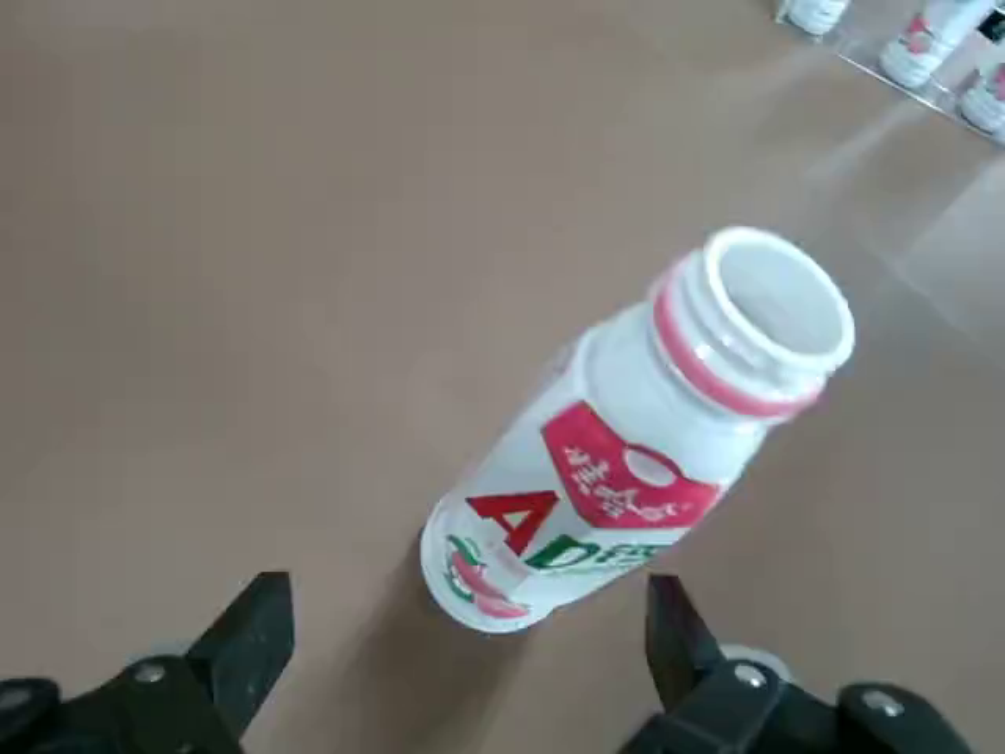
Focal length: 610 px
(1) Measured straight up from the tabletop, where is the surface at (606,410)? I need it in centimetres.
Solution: Its height is 15.2 cm.
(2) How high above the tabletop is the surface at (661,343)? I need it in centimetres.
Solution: It's 17.3 cm up.
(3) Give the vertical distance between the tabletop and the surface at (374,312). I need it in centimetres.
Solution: It's 0.0 cm up.
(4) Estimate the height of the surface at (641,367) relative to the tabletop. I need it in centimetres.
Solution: Its height is 16.5 cm.
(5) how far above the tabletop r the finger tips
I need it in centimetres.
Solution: The drop is 11.4 cm.
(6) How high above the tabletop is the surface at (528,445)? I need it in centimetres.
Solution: Its height is 12.1 cm.
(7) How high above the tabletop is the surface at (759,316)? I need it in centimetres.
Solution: Its height is 18.0 cm.
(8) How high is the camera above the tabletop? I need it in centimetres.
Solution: The camera is at 26.8 cm.
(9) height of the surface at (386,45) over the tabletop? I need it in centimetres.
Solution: Its height is 0.0 cm.
